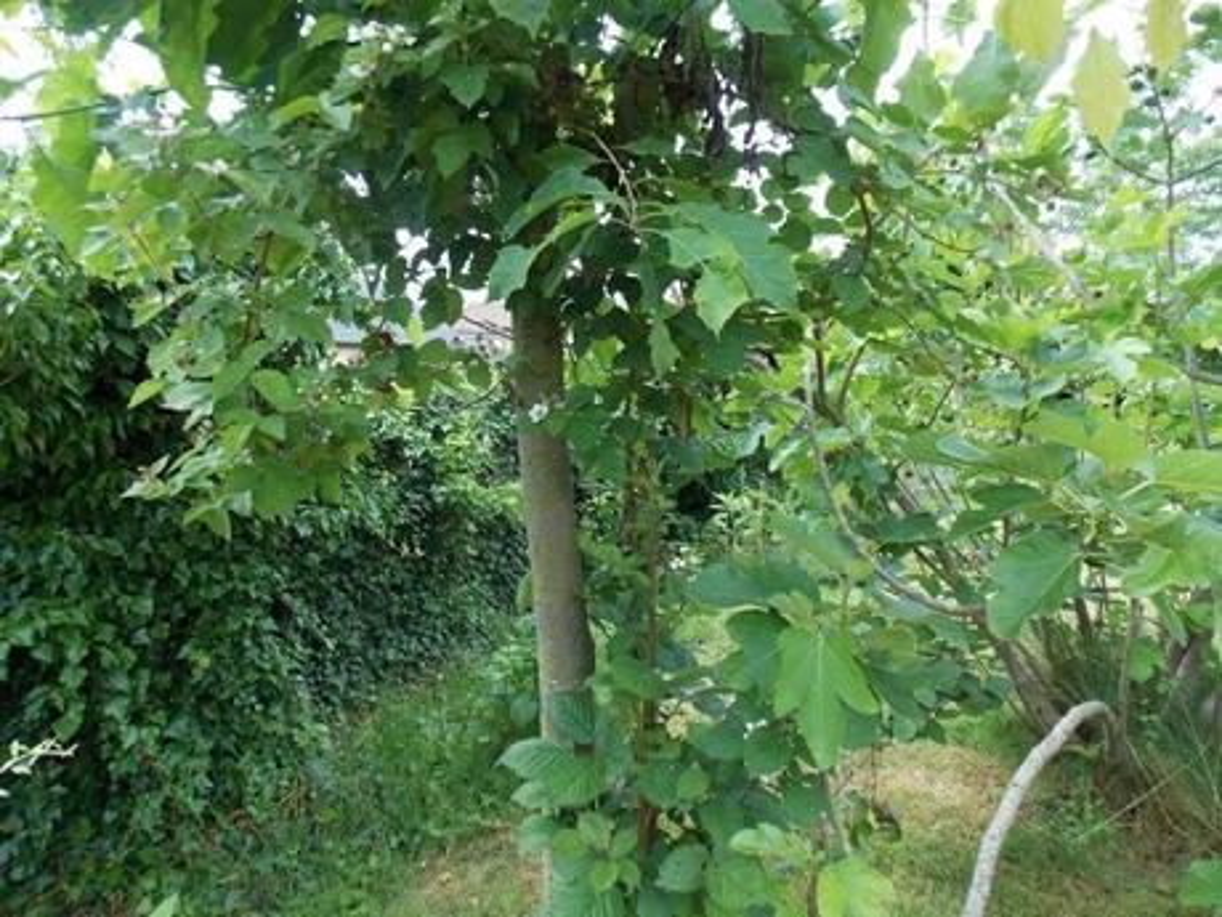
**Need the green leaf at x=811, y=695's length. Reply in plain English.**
The span of the green leaf at x=811, y=695 along its longest direction is 0.23 m.

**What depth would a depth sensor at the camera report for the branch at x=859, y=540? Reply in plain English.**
The distance from the camera to the branch at x=859, y=540 is 2.59 m.

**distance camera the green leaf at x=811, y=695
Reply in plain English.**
The green leaf at x=811, y=695 lies at roughly 1.96 m from the camera.

